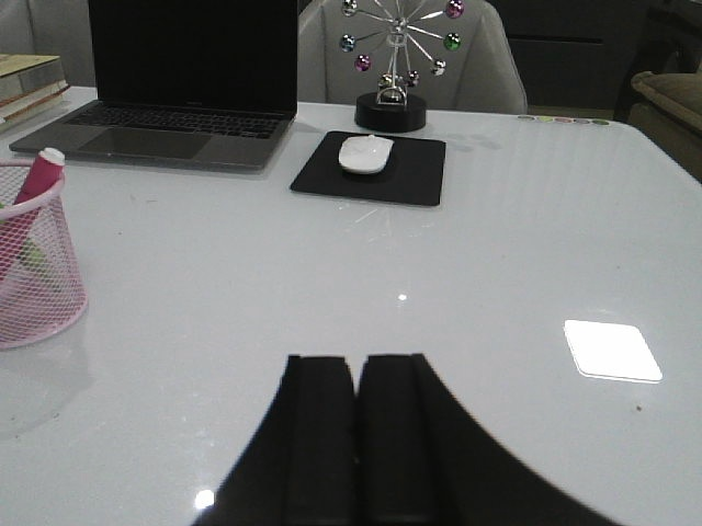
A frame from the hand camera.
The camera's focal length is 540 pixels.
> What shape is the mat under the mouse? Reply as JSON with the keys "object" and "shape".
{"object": "mouse mat", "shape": "rectangular"}
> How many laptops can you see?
There is one laptop.
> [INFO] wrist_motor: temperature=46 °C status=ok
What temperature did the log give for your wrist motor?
46 °C
> Are the camera and the pink marker at pixel (41, 176) more than 0.2 meters apart? True or false?
True
> From where this photo was taken, how far away is the holder at pixel (38, 264)? (Unit: metres) Round it. Reply in plain English.
Approximately 0.35 meters.
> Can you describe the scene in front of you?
I'm looking over a glossy white table with my dark gripper fingers at the bottom of the view. On the table there are an open laptop, some books, a pink mesh holder with things in it, a mouse on a mat, an ornament with shiny colored balls and a small white item on the right. Grey chairs stand behind the table.
> Looking at this photo, what's the depth of the surface at (496, 432)? (Unit: metres) Round it. Reply in plain English.
Roughly 0.32 meters.
